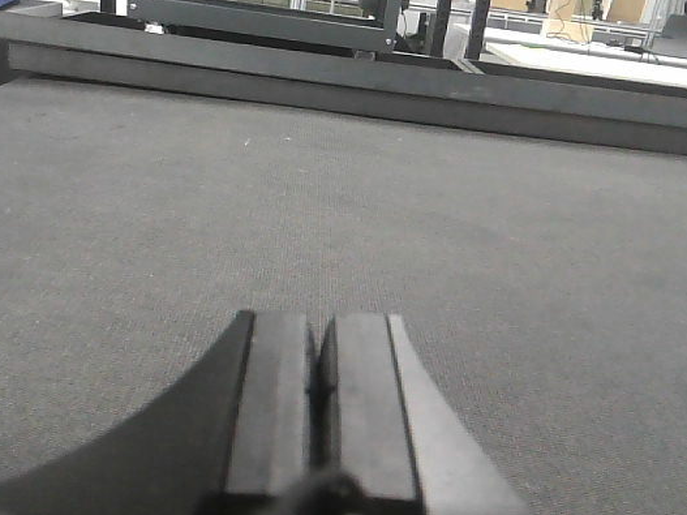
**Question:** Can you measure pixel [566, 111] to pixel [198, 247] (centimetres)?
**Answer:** 66.5 centimetres

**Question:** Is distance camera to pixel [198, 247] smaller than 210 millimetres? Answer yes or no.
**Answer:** no

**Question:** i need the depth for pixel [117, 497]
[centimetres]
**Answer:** 6.4 centimetres

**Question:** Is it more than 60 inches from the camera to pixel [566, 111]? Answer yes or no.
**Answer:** no

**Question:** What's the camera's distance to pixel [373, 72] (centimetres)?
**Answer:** 89.8 centimetres

